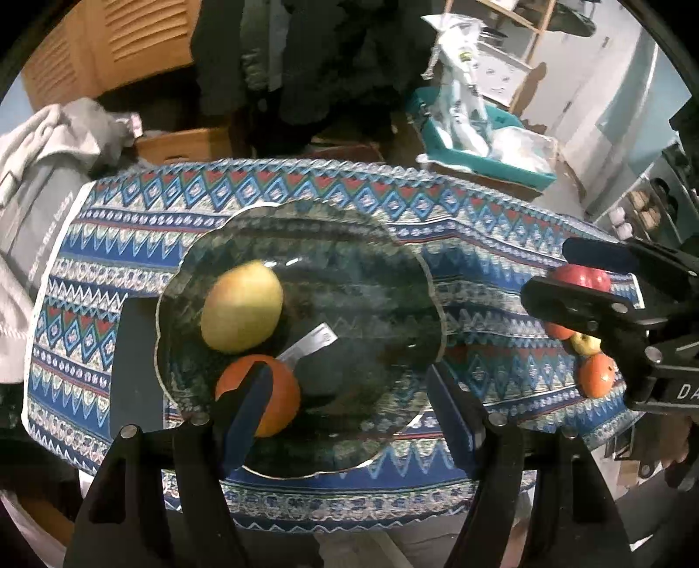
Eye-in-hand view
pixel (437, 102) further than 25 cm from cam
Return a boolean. true
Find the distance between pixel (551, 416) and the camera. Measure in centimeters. about 23.2 cm
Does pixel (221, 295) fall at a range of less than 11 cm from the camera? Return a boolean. false
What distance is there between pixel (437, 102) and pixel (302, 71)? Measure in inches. about 12.0 in
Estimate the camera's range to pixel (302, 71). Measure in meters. about 0.336 m
